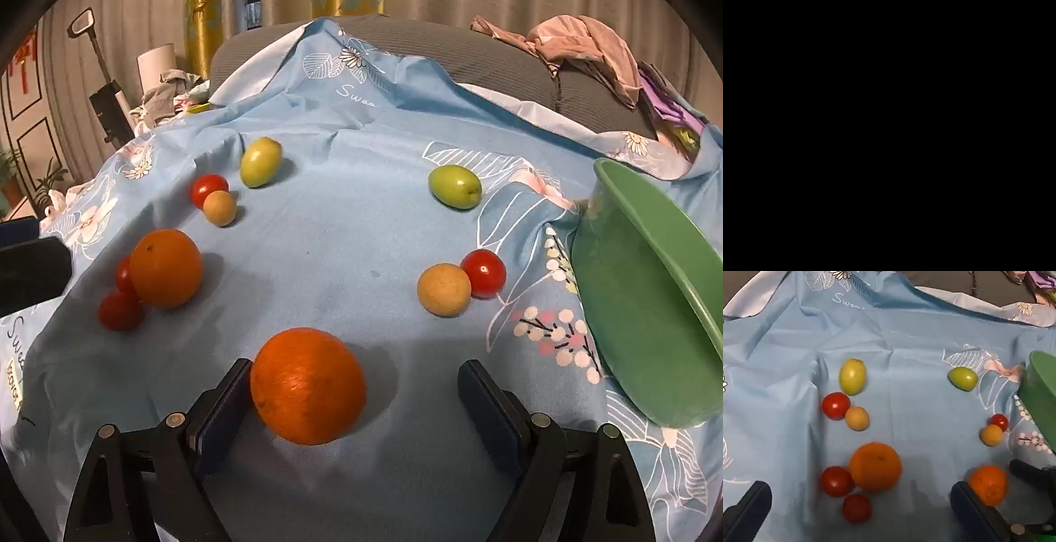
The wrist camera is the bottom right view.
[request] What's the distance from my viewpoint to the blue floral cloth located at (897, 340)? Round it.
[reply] 0.38 metres.
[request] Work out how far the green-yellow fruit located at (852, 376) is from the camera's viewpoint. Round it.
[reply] 0.27 metres.
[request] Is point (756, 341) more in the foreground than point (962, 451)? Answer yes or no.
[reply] No.
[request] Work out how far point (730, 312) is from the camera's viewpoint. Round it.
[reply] 0.42 metres.
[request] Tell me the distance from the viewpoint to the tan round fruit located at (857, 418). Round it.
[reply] 0.22 metres.
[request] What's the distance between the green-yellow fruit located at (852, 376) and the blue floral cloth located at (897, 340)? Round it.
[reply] 0.15 metres.
